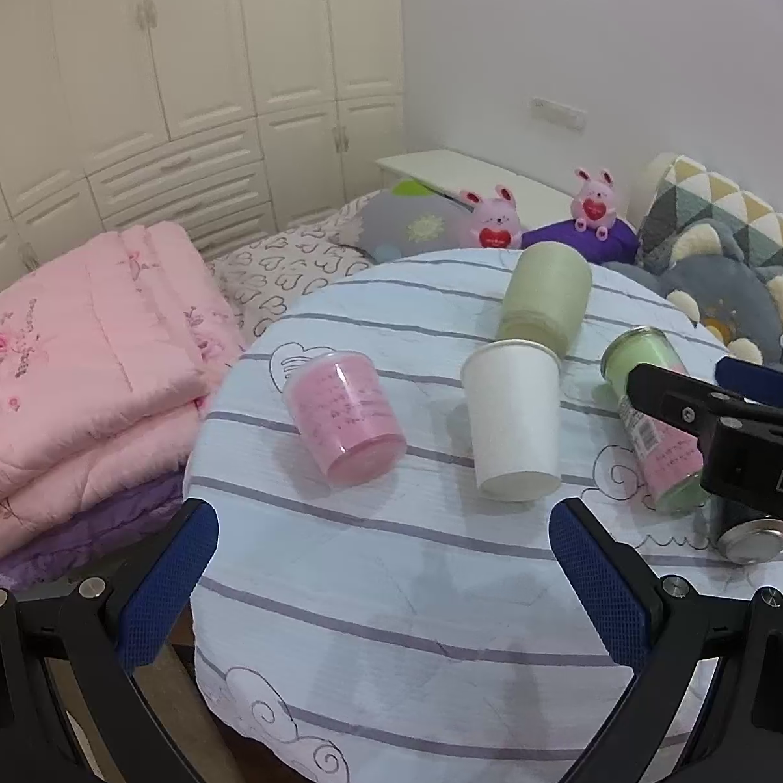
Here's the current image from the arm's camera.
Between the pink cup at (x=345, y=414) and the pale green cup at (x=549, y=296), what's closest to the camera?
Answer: The pink cup is in front.
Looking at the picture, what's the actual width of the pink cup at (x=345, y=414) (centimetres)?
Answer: My estimate is 5.8 centimetres.
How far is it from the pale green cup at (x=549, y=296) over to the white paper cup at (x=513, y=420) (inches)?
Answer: My estimate is 5.1 inches.
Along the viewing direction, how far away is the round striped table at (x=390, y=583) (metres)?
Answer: Roughly 0.211 metres.
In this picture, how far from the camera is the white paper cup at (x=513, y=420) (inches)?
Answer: Its depth is about 8.8 inches.
